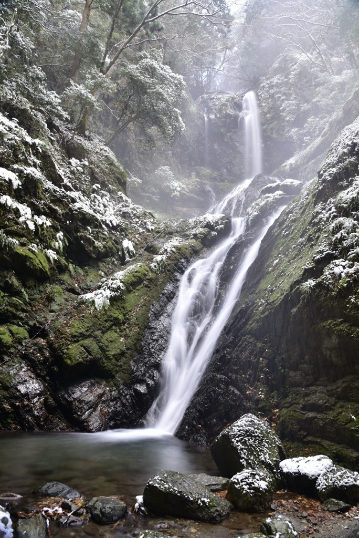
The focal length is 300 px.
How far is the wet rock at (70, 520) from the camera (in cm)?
321.3
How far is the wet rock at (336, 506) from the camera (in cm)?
368.8
